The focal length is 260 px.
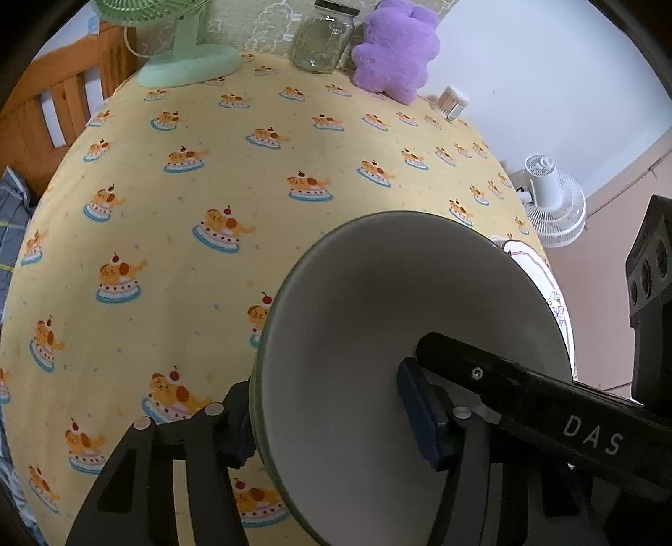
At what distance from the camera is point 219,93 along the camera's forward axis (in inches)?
8.70

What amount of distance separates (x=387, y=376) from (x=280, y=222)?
132 millimetres

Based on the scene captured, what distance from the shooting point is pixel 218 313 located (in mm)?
146

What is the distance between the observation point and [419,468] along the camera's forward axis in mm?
102

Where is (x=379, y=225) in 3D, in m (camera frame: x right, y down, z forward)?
(0.014, -0.024, 0.089)

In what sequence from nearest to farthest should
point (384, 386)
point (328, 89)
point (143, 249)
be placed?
point (384, 386), point (143, 249), point (328, 89)

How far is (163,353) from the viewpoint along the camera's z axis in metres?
0.124

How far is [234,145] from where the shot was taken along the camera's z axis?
19.7 cm

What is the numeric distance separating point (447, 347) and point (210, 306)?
5.29 inches

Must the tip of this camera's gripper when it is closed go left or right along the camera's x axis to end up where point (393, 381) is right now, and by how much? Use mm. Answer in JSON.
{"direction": "right", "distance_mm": 26}

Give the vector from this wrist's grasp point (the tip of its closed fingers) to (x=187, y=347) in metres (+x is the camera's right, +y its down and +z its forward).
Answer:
(-0.089, -0.003, 0.001)

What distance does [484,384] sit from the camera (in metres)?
0.084

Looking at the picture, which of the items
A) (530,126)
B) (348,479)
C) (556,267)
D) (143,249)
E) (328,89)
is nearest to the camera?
(348,479)

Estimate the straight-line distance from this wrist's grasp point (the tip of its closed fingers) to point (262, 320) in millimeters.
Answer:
56

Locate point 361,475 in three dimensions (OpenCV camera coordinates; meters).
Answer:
(0.010, 0.079, 0.091)

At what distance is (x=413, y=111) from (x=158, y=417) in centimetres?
53.0

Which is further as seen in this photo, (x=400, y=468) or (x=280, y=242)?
(x=280, y=242)

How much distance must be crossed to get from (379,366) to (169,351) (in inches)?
4.70

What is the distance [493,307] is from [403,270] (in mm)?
49

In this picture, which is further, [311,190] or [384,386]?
[311,190]

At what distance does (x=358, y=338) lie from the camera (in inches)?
4.42

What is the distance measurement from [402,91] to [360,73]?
0.080m

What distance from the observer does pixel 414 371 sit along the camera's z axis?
0.346ft

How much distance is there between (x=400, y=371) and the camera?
0.116 meters

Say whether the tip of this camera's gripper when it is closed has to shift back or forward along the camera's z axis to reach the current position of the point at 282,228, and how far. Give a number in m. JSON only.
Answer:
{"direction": "forward", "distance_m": 0.052}

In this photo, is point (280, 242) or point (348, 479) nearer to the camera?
point (348, 479)

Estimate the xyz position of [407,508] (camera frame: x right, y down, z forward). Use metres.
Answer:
(0.031, 0.096, 0.082)
